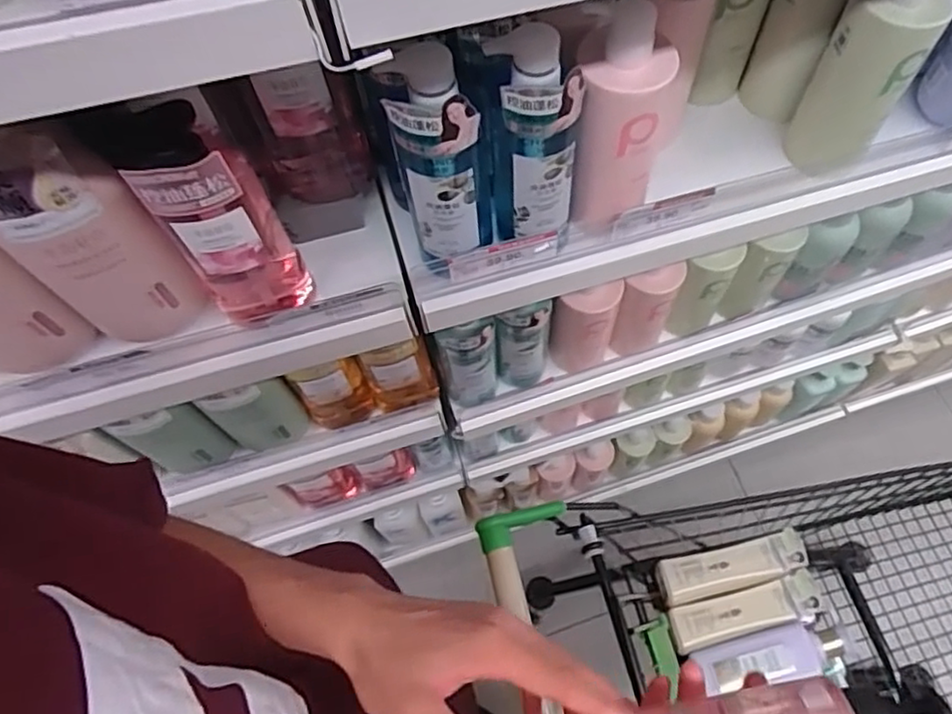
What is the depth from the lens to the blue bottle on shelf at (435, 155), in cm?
50.1
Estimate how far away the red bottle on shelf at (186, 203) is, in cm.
49.8
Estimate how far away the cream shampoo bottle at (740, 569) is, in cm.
98.7
